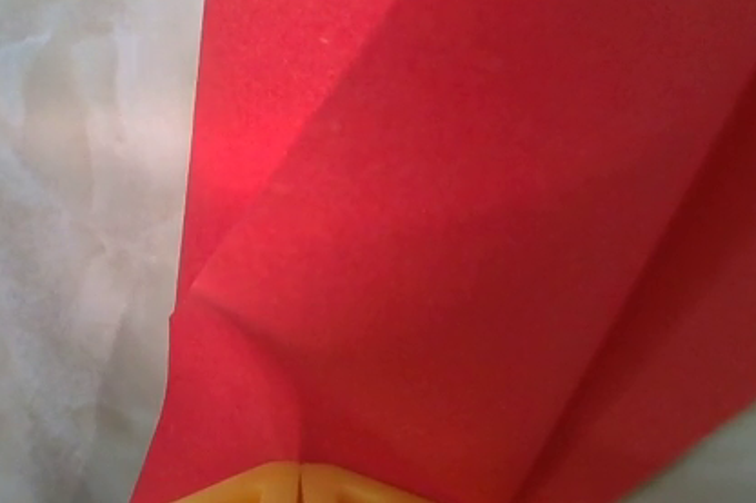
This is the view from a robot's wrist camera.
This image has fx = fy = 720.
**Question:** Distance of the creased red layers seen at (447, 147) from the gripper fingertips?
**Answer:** 2.0 inches

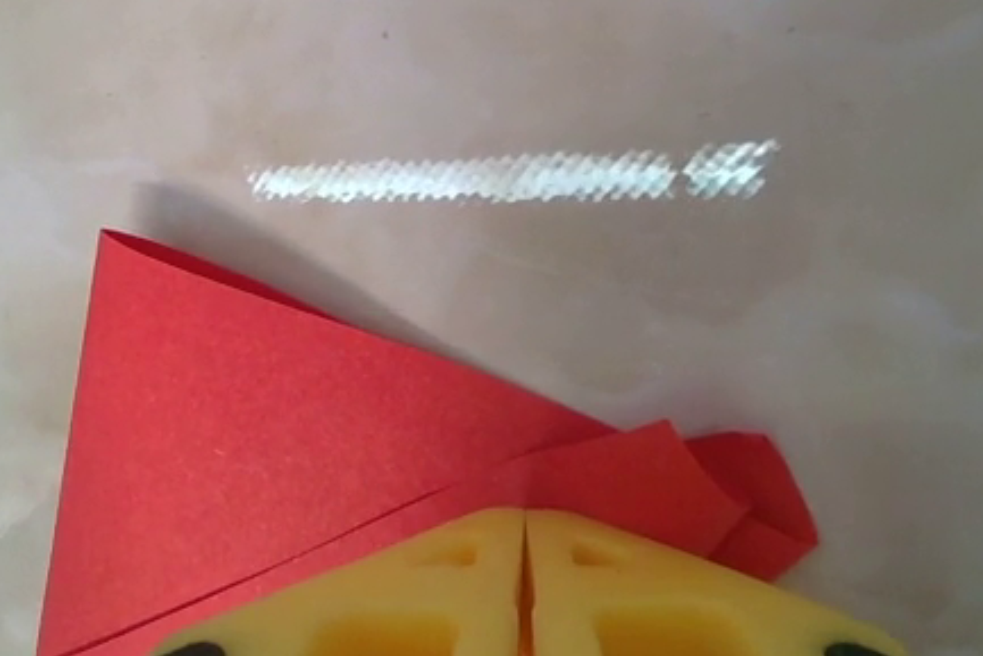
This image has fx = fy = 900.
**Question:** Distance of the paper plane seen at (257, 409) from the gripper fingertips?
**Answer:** 1.4 inches

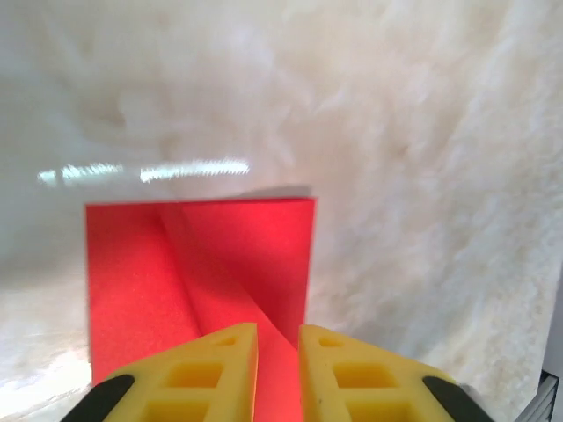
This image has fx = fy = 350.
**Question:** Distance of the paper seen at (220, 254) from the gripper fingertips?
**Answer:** 2.1 inches

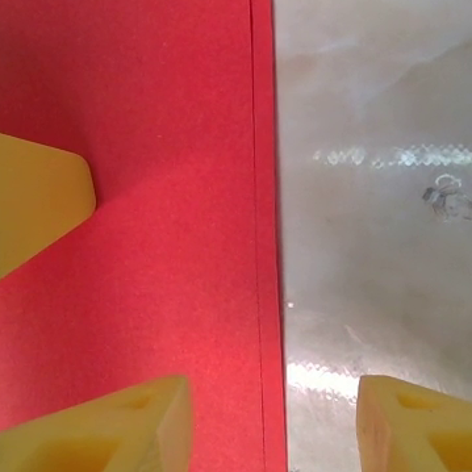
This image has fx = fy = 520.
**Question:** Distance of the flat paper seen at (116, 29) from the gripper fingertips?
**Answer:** 4.1 inches

